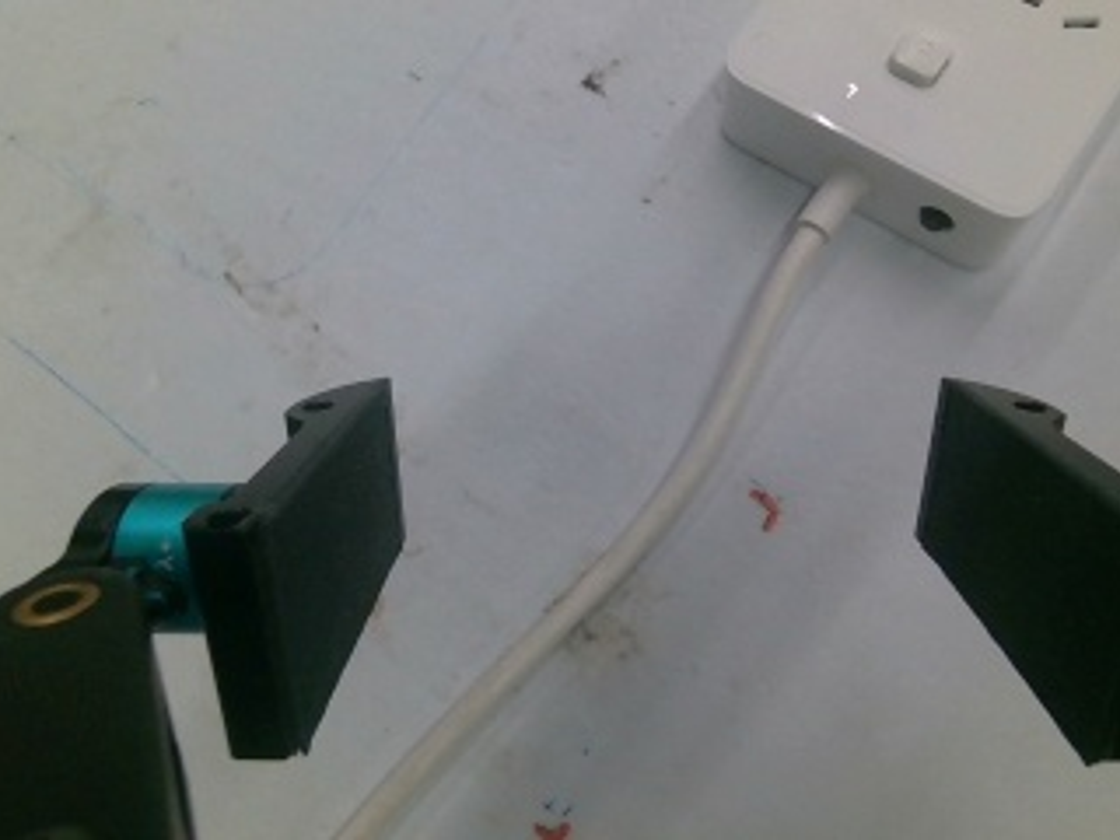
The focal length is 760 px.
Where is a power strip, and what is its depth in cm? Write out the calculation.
Pixel: (946, 96)
Endpoints: (726, 134), (1100, 134)
Apparent span = 1100 - 726 = 374 px
True span ≈ 9.0 cm
Depth = focal length * true span / apparent span = 760 * 9.0 / 374 = 18.3 cm
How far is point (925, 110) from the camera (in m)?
0.181
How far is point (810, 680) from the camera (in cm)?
18.6
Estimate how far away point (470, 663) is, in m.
0.199
